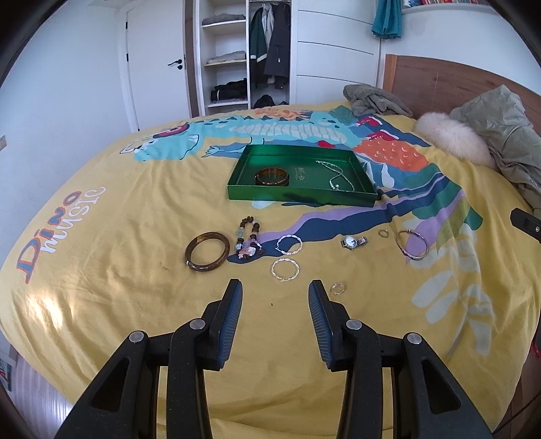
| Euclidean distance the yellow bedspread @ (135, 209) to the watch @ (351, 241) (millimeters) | 458 |
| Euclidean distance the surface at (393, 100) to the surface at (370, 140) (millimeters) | 380 |
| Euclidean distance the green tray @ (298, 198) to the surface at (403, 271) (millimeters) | 237 |
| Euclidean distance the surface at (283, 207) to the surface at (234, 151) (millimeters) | 315 |
